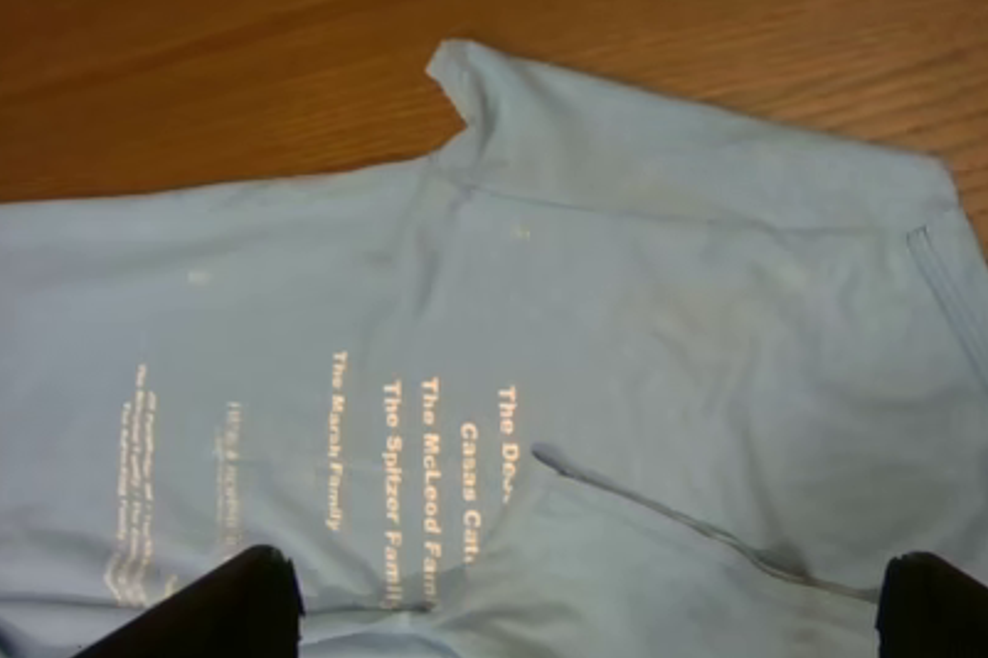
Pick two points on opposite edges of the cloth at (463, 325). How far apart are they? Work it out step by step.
Actual span ≈ 28.7 cm
Opposite edges: (463, 43), (463, 649)
Span in the image = 649 - 43 = 606 px
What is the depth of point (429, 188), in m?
0.390
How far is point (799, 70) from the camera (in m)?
0.346
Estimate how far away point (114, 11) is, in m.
0.455
